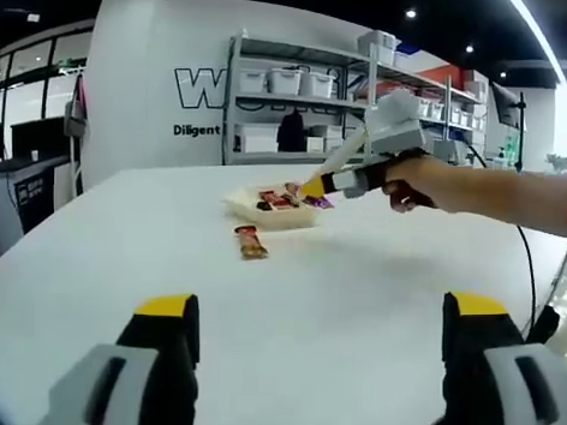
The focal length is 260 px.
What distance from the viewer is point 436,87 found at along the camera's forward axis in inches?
111.68

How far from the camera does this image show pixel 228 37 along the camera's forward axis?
2272mm

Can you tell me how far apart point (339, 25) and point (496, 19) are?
2494 mm

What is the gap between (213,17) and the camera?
6.959ft

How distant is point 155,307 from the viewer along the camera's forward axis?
95 millimetres

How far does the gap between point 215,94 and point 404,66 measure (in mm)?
2359

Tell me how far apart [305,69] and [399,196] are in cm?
289.3

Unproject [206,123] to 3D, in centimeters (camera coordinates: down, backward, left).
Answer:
(-92.4, -250.1, 84.9)

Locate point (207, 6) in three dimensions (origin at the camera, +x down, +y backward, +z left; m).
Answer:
(-2.231, -2.047, 0.962)

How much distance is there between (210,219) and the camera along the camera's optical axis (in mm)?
486

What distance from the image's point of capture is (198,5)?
200.1cm

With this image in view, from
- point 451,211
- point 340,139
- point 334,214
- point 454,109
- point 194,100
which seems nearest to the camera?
point 451,211

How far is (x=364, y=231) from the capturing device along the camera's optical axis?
44.1cm

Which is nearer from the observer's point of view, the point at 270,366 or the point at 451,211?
the point at 270,366

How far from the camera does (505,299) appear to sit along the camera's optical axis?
0.20 metres

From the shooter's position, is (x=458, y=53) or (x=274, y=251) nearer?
(x=274, y=251)

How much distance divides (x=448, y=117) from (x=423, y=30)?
1488 millimetres

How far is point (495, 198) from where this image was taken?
201mm

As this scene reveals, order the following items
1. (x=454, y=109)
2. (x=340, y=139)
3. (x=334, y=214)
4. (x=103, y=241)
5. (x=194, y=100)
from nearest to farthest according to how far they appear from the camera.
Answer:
(x=103, y=241), (x=334, y=214), (x=194, y=100), (x=340, y=139), (x=454, y=109)

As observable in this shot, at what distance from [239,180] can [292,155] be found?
1610 mm

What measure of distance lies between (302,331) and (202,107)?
105.42 inches

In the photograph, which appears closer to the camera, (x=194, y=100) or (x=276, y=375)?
(x=276, y=375)

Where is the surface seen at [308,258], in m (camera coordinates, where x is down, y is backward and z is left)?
(0.065, -0.349, -0.033)
